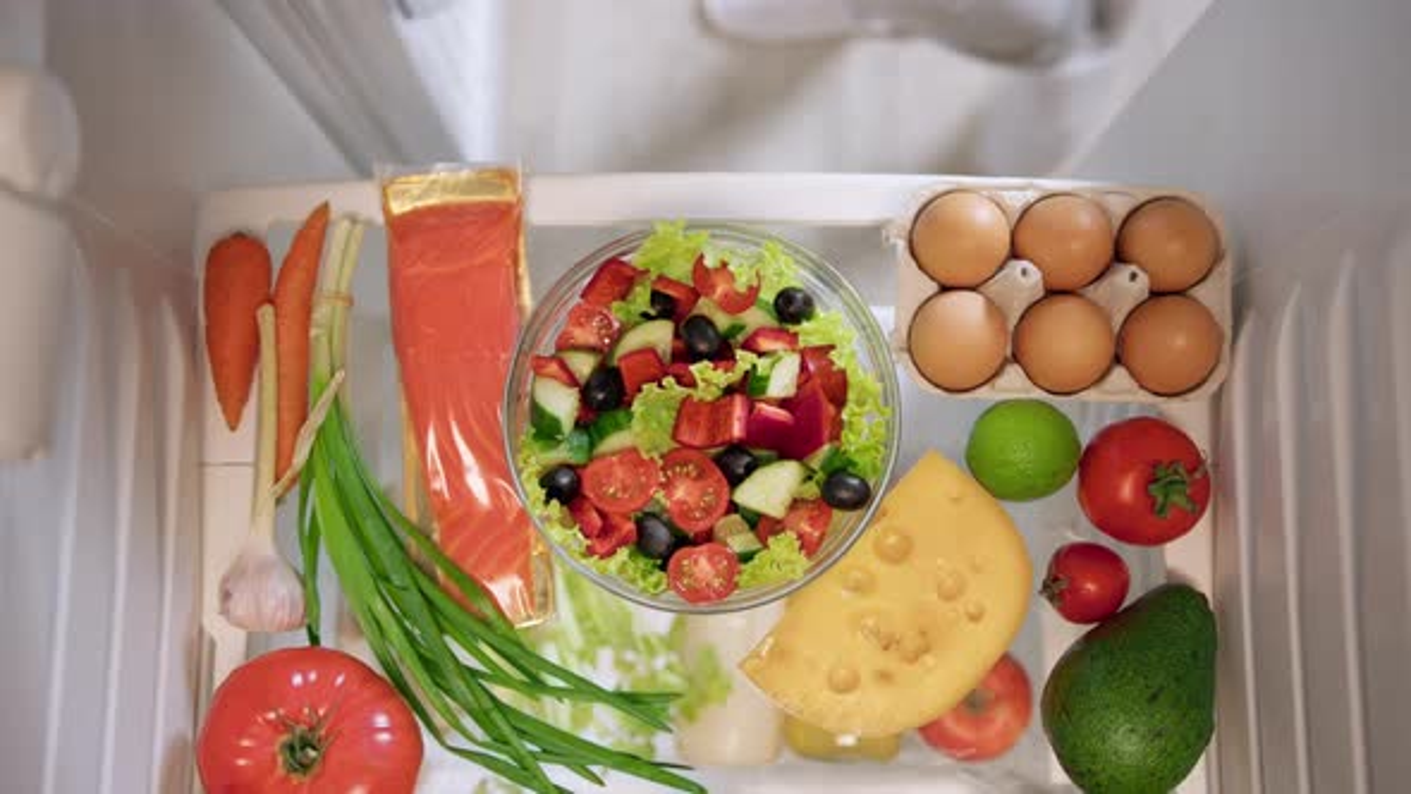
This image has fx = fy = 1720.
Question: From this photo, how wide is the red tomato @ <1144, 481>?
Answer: 6.3 cm

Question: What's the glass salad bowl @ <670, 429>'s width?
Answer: 18.2 cm

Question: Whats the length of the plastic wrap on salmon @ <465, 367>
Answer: 21.9 cm

